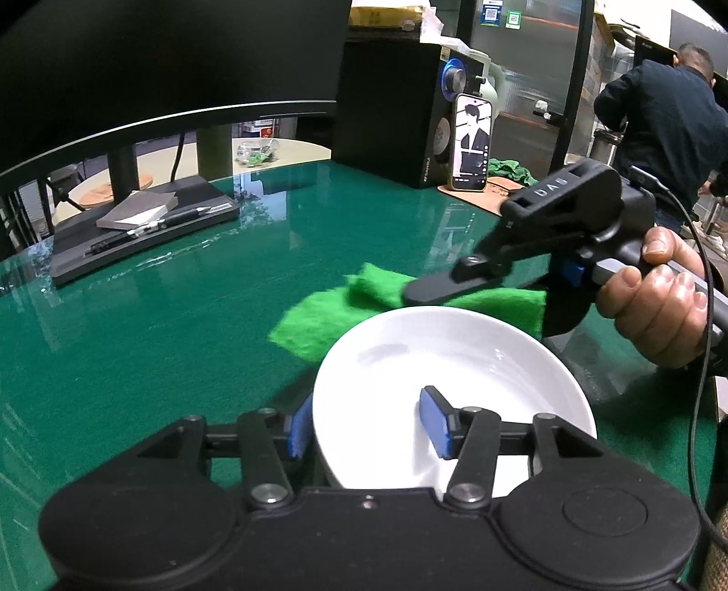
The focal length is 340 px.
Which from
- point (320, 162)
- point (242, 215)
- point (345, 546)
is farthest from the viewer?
point (320, 162)

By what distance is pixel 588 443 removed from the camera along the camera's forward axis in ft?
0.236

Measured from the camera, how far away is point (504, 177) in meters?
0.624

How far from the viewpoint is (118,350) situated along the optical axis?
17.7cm

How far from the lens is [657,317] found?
0.445ft

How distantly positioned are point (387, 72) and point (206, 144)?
1.161 ft

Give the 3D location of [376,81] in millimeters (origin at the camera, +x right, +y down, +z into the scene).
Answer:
(12, -352, 422)

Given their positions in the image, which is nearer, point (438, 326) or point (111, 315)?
point (438, 326)

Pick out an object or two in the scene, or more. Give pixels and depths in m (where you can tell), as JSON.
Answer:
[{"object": "bright green cloth", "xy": [318, 318]}, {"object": "propped phone", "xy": [472, 141], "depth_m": 0.449}, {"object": "speaker", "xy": [391, 108], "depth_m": 0.433}, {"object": "large dark monitor", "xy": [159, 59], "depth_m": 0.199}, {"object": "white bowl", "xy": [455, 358], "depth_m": 0.157}]

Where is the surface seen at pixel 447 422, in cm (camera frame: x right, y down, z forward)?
(2.5, 3.4, 10.1)

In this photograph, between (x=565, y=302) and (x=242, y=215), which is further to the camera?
(x=242, y=215)

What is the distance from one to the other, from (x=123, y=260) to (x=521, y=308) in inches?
12.88

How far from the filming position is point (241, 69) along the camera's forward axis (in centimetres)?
26.5

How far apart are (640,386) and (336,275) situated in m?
0.267

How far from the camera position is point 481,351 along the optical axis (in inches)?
6.10

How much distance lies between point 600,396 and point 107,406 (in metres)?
0.314

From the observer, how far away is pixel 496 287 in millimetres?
166

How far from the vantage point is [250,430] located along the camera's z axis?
86mm
